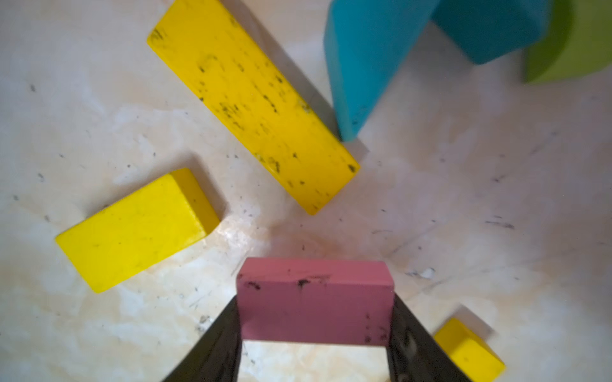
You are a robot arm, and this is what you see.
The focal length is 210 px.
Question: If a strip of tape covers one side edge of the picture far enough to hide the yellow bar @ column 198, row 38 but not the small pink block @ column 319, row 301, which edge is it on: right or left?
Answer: left

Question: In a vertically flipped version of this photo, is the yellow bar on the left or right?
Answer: left

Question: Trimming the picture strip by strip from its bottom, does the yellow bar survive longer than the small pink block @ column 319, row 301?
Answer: yes

